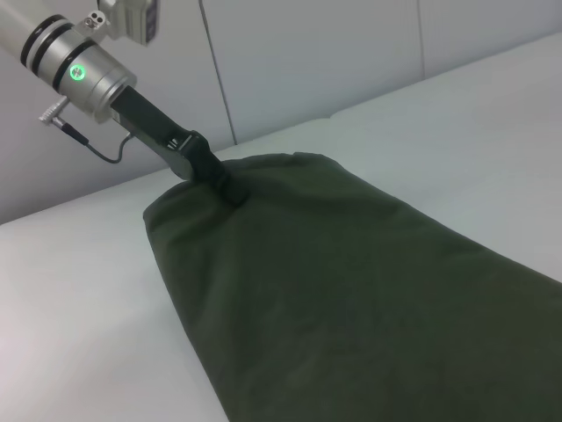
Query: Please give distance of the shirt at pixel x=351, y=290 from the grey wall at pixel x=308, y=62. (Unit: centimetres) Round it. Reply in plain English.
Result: The Euclidean distance from the shirt at pixel x=351, y=290 to the grey wall at pixel x=308, y=62 measures 57 cm.
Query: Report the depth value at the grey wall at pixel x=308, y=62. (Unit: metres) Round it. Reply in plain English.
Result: Along the camera's viewing axis, the grey wall at pixel x=308, y=62 is 0.89 m out.
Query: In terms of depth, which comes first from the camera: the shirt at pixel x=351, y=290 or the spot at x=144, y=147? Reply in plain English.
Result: Of the shirt at pixel x=351, y=290 and the spot at x=144, y=147, the camera is closer to the shirt at pixel x=351, y=290.
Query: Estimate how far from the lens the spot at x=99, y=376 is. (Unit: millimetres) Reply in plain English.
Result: In this image, the depth of the spot at x=99, y=376 is roughly 393 mm.
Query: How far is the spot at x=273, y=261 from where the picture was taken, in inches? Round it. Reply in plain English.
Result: From where the picture was taken, the spot at x=273, y=261 is about 18 in away.
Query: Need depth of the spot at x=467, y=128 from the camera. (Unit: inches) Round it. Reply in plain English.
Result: Measured from the camera, the spot at x=467, y=128 is 28 in away.
